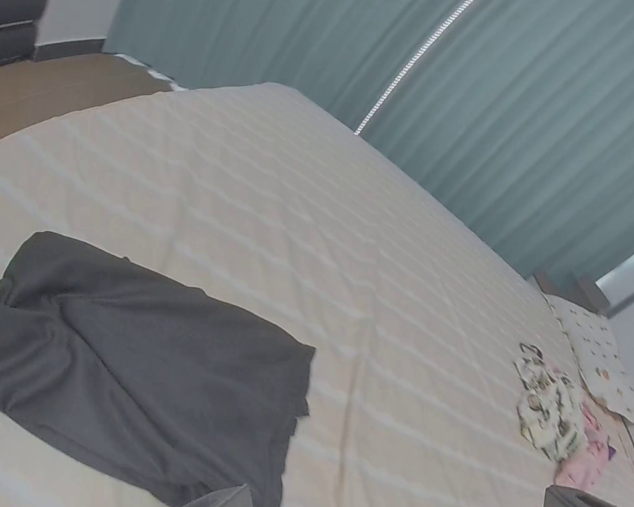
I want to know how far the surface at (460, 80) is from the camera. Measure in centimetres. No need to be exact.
139 centimetres.
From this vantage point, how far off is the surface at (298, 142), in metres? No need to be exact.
0.90 metres.
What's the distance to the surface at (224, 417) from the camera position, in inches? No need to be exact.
10 inches.
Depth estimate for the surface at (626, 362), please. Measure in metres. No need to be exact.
1.03 metres.
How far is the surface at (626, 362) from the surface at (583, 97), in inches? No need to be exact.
53 inches.
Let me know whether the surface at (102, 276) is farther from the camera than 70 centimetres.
No.
